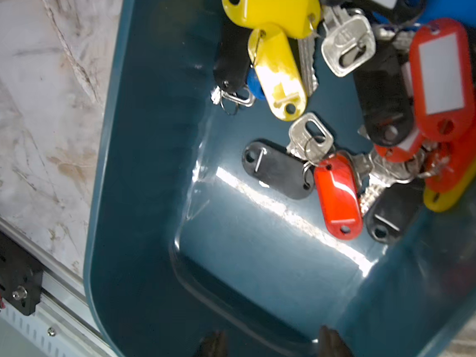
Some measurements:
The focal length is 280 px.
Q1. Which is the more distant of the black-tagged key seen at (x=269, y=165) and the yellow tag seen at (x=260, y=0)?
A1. Probably the black-tagged key.

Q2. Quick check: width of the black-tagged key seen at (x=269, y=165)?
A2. Around 2.2 cm across.

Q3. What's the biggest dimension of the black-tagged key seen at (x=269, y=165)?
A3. I make the black-tagged key seen at (x=269, y=165) about 4.9 cm.

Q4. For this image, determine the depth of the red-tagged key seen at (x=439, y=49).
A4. Somewhere near 11.8 cm.

